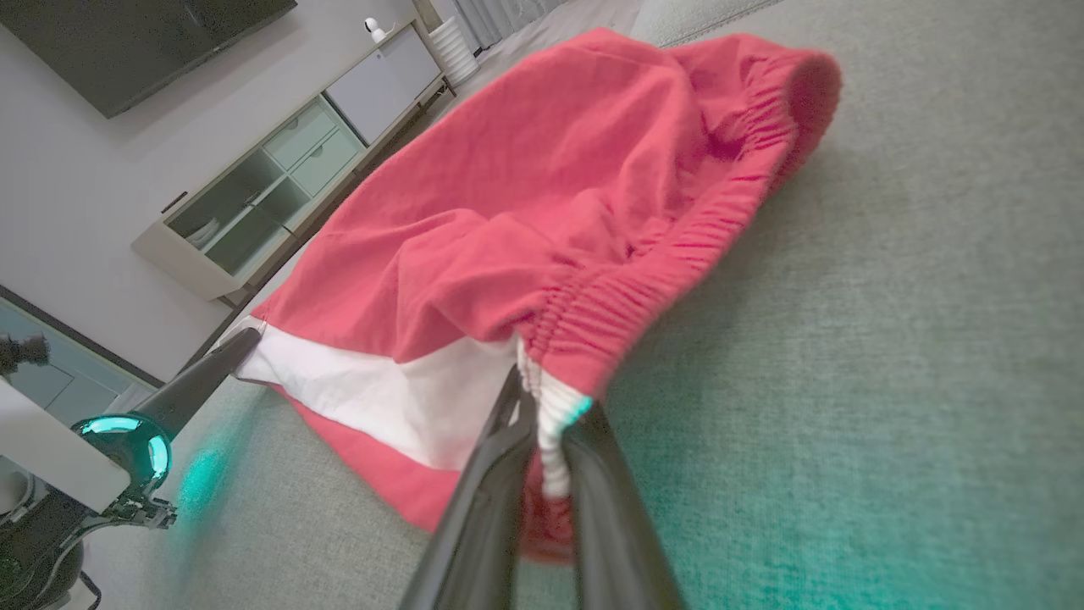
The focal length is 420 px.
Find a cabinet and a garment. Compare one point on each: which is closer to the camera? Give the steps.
Cabinet: pixel (280, 187), depth: about 187.1 cm
Garment: pixel (542, 196), depth: about 18.3 cm
Depths: 18.3 < 187.1
Closer: garment
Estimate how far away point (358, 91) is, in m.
2.135
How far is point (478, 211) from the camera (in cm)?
19.7
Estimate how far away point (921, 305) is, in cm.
9.5
